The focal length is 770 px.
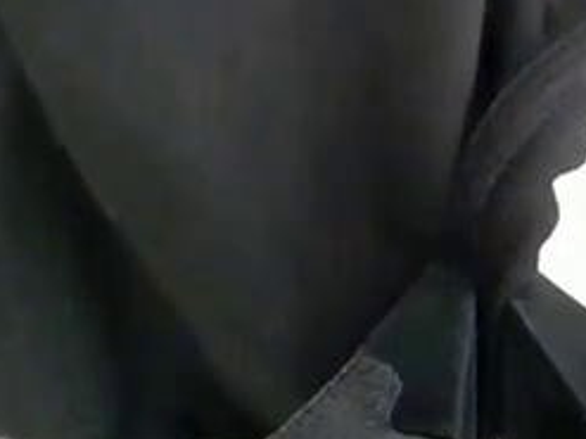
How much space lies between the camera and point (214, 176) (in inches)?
4.84

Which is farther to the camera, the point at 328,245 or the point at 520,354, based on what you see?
the point at 328,245

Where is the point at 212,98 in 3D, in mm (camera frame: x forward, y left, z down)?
(120, 12, -19)

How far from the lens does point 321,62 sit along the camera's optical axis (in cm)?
12.3

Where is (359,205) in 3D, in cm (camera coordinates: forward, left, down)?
(12.4, -1.1, -0.2)

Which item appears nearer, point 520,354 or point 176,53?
point 520,354

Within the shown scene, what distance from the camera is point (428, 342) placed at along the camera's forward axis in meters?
0.077

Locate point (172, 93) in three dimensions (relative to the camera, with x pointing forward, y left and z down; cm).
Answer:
(11.8, 1.8, -1.9)

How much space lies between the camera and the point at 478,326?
0.088 meters

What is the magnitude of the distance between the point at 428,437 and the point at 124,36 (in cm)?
7.8

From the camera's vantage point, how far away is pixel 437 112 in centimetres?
11.9

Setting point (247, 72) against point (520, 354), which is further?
point (247, 72)

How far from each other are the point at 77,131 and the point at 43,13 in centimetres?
1.8

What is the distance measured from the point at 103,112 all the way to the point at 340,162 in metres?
0.037

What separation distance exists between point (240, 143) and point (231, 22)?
0.019 metres

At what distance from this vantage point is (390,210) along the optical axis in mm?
123

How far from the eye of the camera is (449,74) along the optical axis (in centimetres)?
11.8

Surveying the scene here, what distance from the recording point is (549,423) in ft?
0.233

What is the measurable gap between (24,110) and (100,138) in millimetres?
11

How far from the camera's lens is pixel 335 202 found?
125 mm
